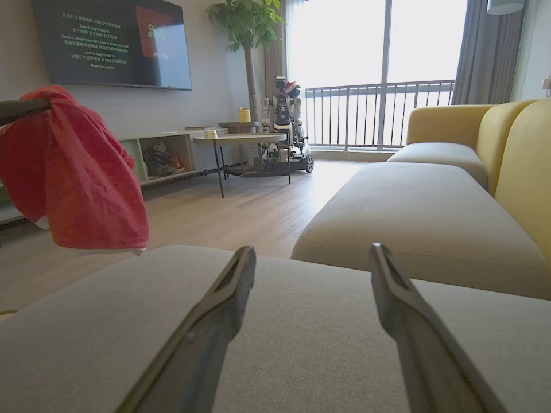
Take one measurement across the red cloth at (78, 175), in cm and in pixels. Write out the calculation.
Physical span ≈ 13.2 cm
Opposite edges: (25, 216), (120, 144)
Span in the image = √((120 − 25)² + (216 − 144)²) = 119 px
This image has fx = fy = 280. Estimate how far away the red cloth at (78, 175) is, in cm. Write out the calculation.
Distance = focal length × physical span ÷ span in the image = 280 × 13.2 ÷ 119 = 31.1 cm
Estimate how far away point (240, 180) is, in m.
2.851
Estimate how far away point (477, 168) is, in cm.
157.8
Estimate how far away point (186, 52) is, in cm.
260.1
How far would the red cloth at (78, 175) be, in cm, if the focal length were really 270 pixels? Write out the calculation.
Distance = focal length × physical span ÷ span in the image = 270 × 13.2 ÷ 119 = 29.9 cm
